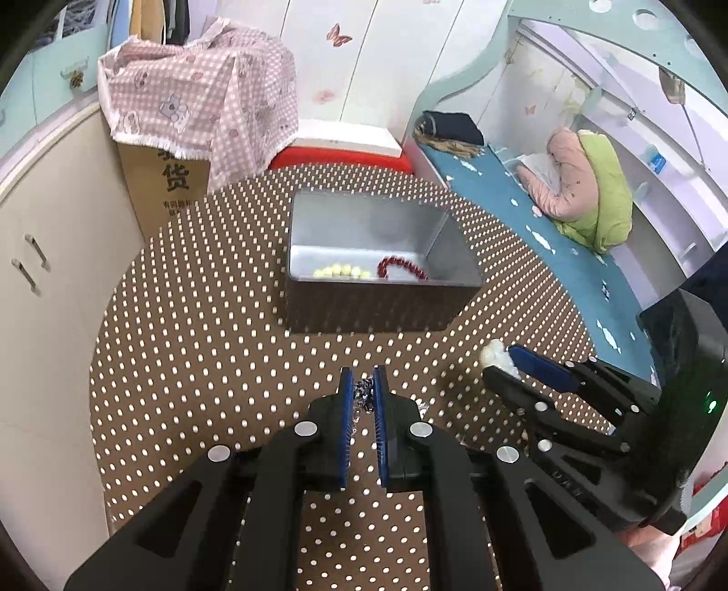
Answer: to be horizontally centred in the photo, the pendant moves left.
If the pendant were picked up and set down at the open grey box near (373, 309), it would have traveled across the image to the left.
